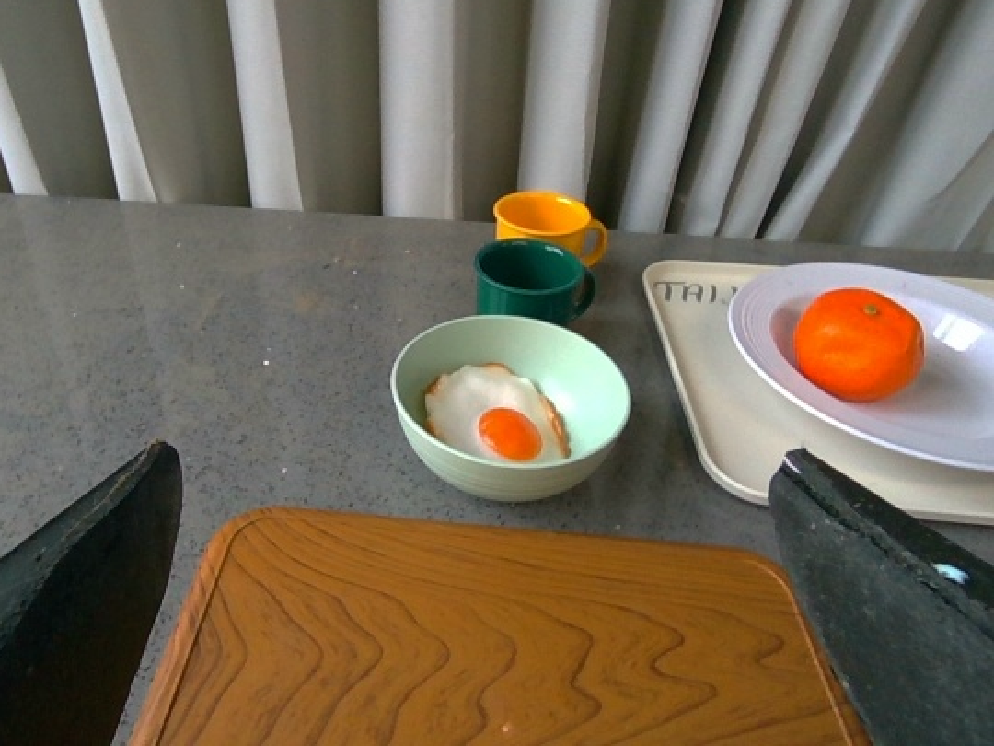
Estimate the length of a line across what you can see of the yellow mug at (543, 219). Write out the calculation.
Real span ~ 9.7 cm
Opposite edges: (496, 205), (607, 240)
Span in pixels = sqrt((607 - 496)**2 + (240 - 205)**2) = 116 px
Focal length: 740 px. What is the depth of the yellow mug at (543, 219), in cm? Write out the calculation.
Depth = focal length * real span / span in pixels = 740 * 9.7 / 116 = 61.9 cm
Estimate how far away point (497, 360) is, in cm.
47.1
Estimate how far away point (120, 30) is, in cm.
61.3
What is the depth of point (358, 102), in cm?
68.5
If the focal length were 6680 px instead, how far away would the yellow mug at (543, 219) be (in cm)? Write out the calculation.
Depth = focal length * real span / span in pixels = 6680 * 9.7 / 116 = 558.6 cm
